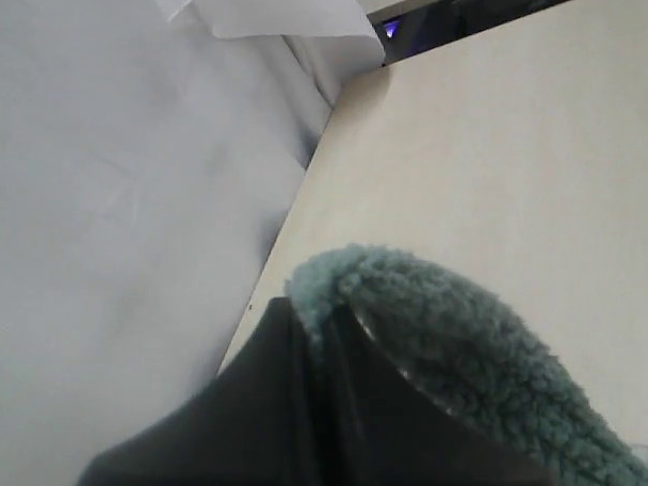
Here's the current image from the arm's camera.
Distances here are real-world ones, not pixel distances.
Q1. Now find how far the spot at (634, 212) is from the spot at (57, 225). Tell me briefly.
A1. Roughly 44.5 cm.

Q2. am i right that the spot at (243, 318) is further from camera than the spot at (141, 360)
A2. yes

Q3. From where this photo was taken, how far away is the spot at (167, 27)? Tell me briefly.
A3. 54.7 cm.

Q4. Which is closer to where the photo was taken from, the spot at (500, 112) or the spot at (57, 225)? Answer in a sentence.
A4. Pretty sure it's the spot at (57, 225).

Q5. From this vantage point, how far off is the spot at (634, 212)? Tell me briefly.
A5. About 39.5 cm.

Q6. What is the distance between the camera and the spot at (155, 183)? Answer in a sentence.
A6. The depth is 50.6 cm.

